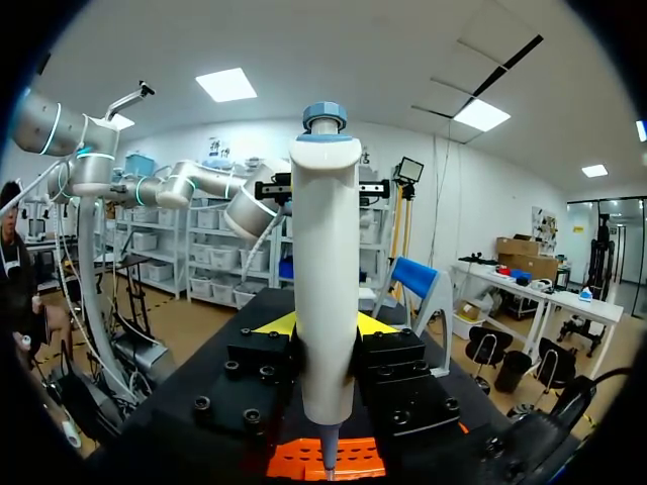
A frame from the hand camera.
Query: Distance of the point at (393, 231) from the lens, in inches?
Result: approx. 88.4 inches
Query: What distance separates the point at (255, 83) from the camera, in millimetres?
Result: approx. 1837 millimetres
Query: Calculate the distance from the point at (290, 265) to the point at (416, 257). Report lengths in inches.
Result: approx. 65.2 inches
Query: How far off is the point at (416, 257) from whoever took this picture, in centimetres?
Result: approx. 270.2 centimetres
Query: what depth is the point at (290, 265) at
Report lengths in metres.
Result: approx. 2.202 metres
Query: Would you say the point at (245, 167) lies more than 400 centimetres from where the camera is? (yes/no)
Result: no
